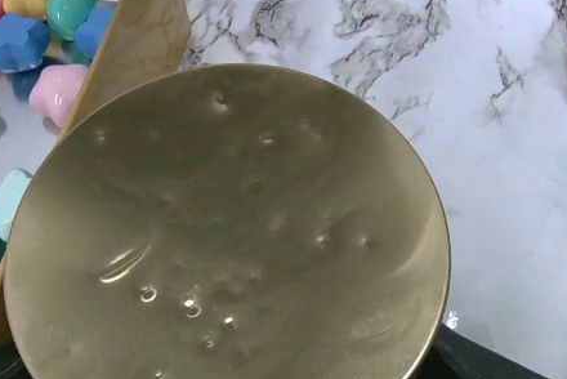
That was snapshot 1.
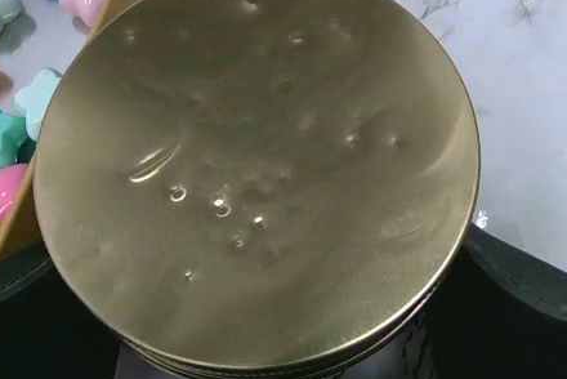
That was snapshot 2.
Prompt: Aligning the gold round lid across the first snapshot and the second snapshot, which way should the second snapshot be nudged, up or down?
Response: Down.

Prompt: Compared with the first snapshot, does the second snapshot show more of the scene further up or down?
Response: Down.

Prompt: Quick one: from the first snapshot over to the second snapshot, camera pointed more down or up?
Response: Down.

